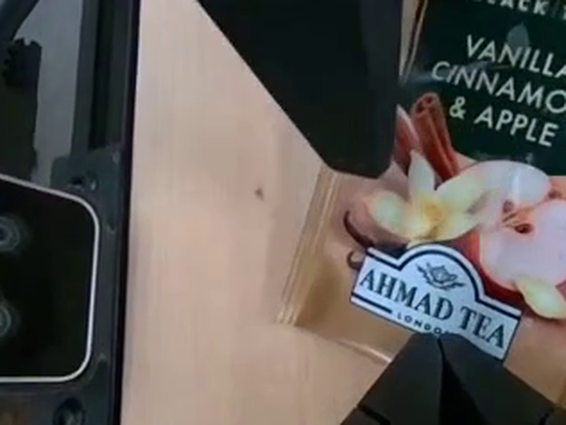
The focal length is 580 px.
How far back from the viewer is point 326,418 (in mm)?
113

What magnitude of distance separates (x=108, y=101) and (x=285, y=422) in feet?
0.320

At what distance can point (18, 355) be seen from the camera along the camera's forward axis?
126mm

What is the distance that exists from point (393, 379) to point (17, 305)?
8.3 cm

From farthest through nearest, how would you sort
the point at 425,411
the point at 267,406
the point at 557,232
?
the point at 267,406, the point at 557,232, the point at 425,411

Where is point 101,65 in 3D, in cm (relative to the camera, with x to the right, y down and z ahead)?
(-4.7, -3.9, 16.9)

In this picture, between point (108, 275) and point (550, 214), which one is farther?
point (108, 275)

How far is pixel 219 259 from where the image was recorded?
0.136 meters

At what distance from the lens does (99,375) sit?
14.1cm

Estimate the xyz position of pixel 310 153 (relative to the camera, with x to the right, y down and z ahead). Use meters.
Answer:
(0.007, -0.013, 0.130)

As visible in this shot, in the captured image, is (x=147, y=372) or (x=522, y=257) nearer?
(x=522, y=257)

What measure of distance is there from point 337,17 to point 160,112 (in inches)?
3.48

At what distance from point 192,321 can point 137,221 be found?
3.1 centimetres

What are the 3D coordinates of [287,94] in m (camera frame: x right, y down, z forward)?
(0.001, -0.018, 0.093)

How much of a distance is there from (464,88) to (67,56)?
0.354ft

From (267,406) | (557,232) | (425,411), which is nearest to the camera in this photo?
(425,411)

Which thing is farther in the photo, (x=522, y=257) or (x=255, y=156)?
(x=255, y=156)

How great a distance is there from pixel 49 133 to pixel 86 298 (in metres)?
0.043

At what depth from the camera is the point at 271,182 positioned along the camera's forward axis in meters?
0.133

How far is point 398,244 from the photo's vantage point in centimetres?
11.1

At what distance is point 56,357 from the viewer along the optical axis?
0.132 m

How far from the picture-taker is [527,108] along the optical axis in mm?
102

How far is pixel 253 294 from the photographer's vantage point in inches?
5.07
